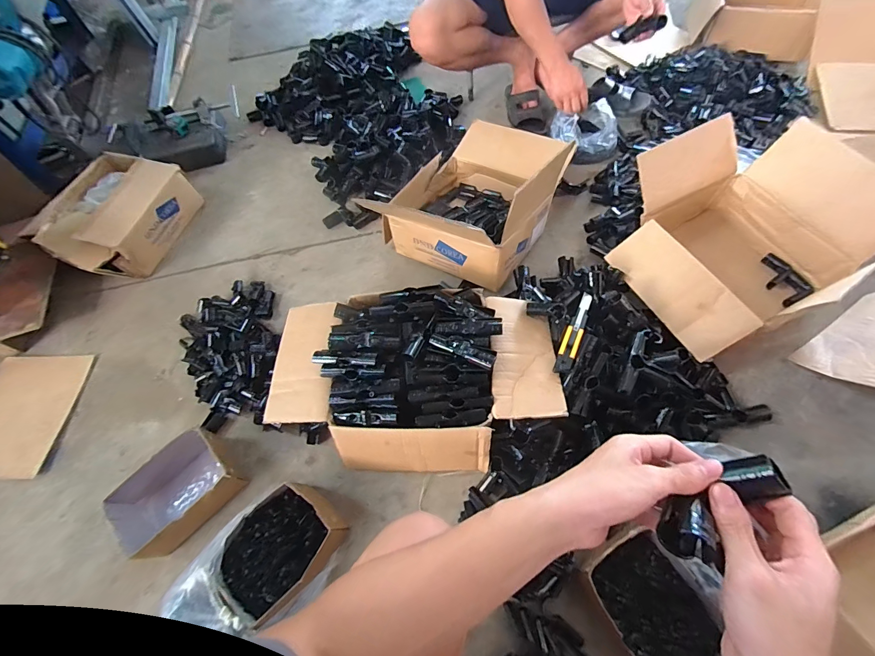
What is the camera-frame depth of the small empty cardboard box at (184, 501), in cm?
75.9
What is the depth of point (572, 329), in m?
0.763
